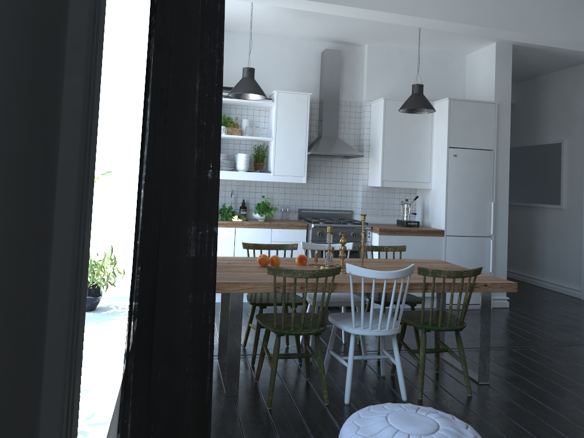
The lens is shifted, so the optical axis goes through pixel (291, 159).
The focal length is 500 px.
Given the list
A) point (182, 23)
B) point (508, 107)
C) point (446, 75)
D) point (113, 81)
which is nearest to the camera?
point (182, 23)

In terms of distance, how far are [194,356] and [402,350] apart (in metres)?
4.09

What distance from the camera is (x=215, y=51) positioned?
0.40m

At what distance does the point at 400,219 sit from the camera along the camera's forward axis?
6.24m

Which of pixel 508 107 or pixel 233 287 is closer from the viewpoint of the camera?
pixel 233 287

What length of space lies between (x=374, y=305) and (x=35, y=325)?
524cm

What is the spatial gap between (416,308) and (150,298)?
5734 mm

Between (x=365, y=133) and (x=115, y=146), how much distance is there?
4304 mm

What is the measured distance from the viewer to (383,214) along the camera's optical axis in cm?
621

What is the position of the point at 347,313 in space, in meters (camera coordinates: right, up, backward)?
(0.38, -1.06, -3.44)

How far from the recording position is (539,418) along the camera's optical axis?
296 centimetres

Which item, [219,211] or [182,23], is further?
[219,211]

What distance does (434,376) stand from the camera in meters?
3.55

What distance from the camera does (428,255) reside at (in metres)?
5.56

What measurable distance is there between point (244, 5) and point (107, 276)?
375cm

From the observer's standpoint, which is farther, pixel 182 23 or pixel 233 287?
pixel 233 287

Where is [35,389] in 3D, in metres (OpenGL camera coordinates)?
(-0.30, -0.27, -0.58)

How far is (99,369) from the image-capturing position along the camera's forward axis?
1.40 meters

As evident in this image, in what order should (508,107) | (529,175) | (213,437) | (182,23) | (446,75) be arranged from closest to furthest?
(182,23) → (213,437) → (508,107) → (446,75) → (529,175)

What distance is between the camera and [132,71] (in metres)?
2.28

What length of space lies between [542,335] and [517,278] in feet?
10.5

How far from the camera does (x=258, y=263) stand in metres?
3.59

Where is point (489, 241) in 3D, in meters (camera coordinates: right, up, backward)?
(2.25, -0.94, -5.73)
